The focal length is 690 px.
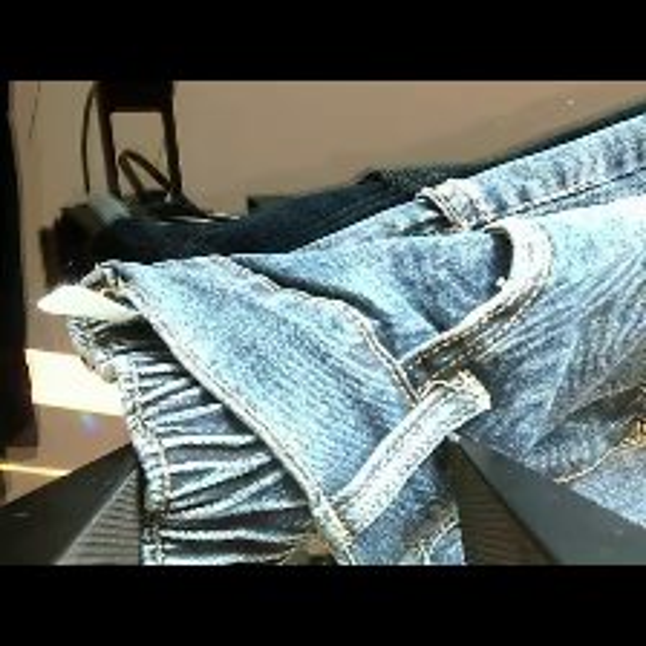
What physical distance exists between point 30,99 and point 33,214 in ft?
0.113

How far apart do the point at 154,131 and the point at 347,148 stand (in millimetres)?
62

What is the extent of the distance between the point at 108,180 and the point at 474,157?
12.3 centimetres

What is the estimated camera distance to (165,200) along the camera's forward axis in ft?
0.737

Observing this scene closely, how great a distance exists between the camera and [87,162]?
217 millimetres

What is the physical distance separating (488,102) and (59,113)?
0.452 feet

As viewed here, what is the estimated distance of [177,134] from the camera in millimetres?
219

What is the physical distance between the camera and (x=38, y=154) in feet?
0.700

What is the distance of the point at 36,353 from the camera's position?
231mm

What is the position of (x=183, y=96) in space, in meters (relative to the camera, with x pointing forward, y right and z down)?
(0.216, -0.037, -0.074)

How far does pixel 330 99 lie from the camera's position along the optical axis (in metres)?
0.219

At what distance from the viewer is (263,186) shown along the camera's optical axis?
0.747 ft

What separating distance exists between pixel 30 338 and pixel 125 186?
0.060 m

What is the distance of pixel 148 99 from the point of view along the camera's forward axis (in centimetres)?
21.5

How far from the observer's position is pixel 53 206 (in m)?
0.219

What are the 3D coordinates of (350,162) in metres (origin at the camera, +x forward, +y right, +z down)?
(0.228, 0.016, -0.057)

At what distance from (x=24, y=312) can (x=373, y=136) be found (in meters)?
0.128

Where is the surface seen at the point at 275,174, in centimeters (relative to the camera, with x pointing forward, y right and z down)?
(22.7, -0.8, -5.3)
